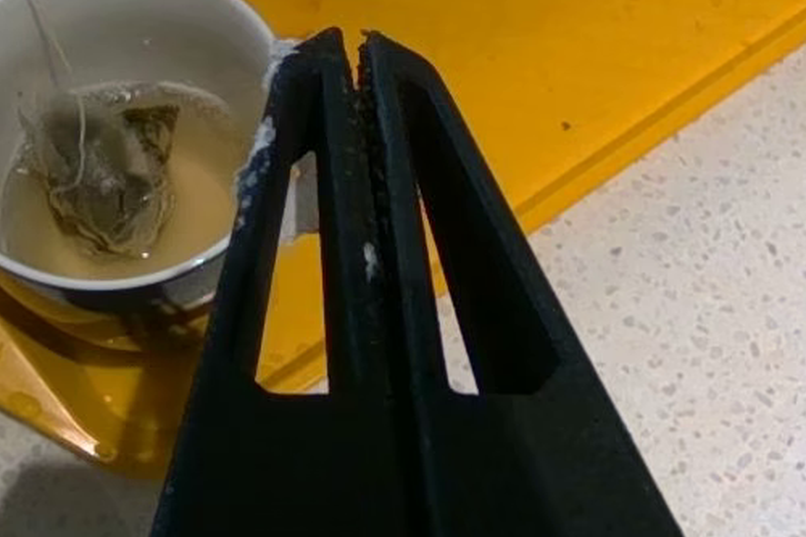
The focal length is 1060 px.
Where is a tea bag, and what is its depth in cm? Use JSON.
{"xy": [100, 142], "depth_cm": 30.3}
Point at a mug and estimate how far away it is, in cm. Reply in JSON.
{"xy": [144, 18], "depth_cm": 28.6}
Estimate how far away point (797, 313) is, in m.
0.331
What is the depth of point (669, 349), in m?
0.326
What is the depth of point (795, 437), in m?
0.313
